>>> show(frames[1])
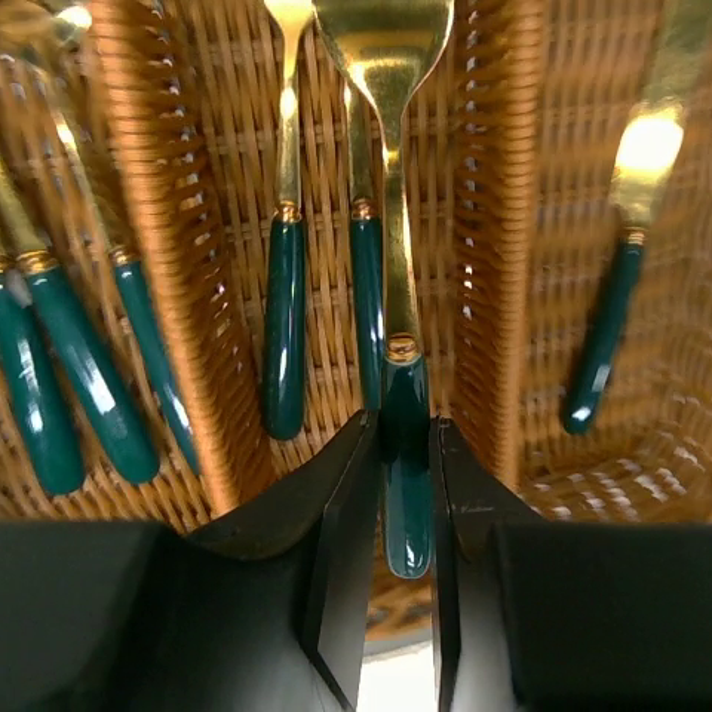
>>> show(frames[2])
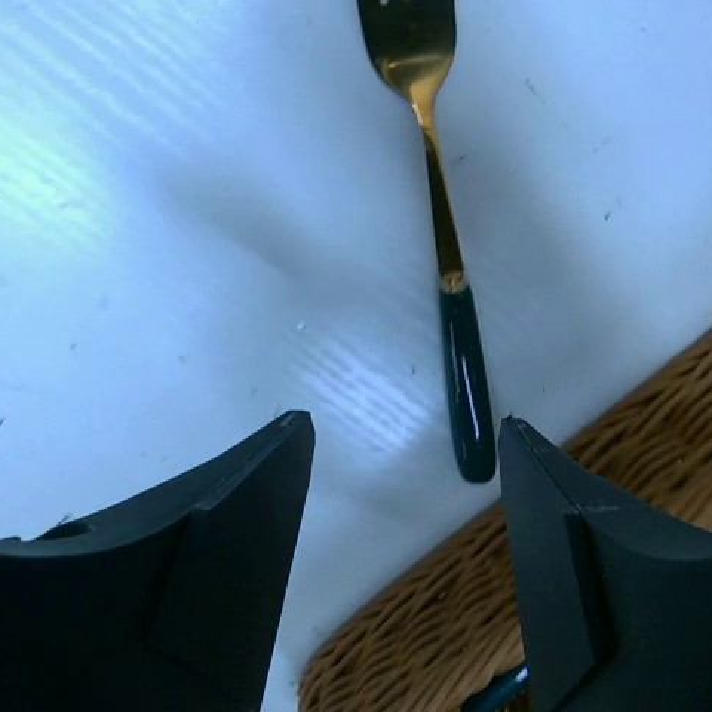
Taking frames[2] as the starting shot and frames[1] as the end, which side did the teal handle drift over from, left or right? right
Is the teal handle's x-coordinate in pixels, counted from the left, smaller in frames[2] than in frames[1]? no
